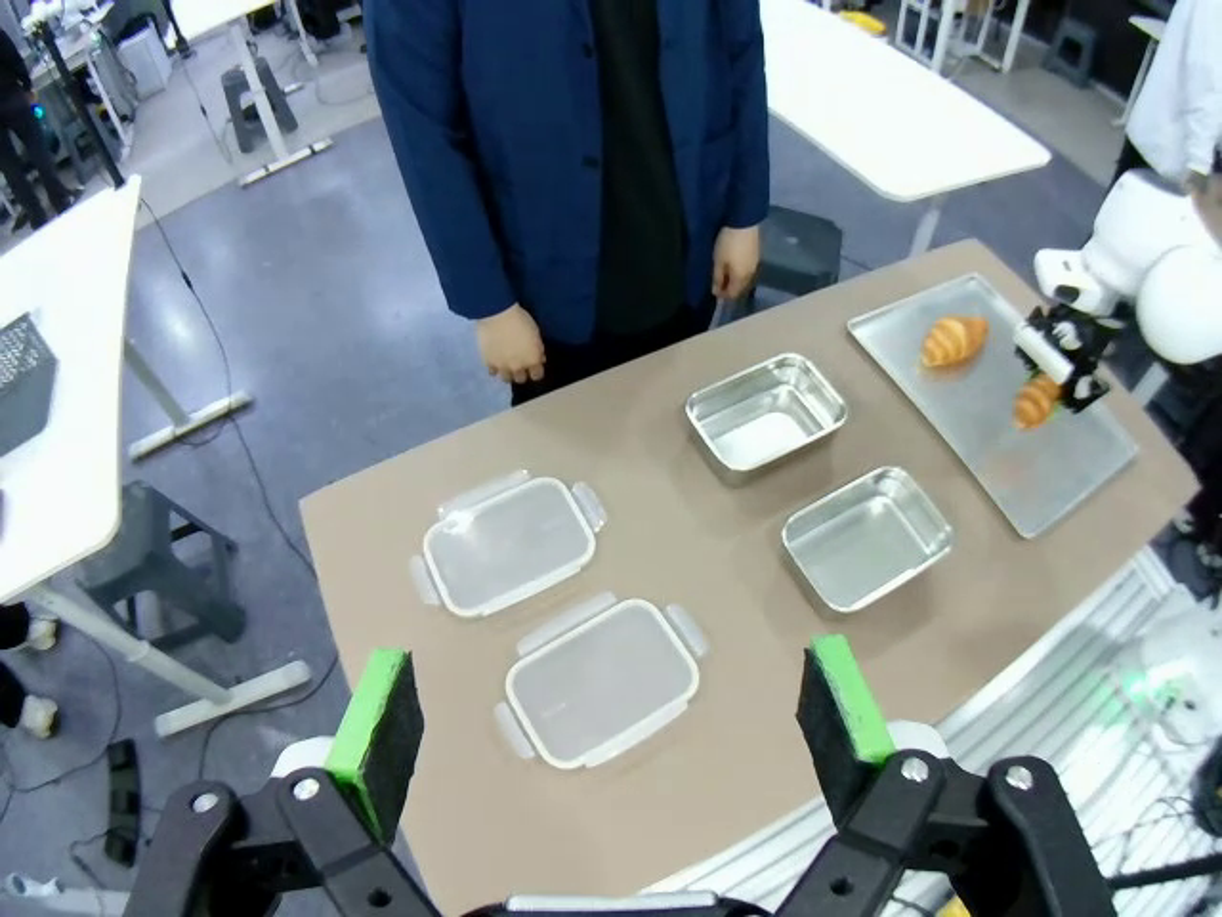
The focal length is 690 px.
Q: Can you estimate how wide the lid at pixel (613, 679) actually is?
A: About 19.4 cm
Q: Distance from camera: which is greater, the lid at pixel (613, 679) or the bread at pixel (957, 335)?
A: The bread
Q: The tray at pixel (1037, 472) is how far from the camera?
A: About 82.6 cm
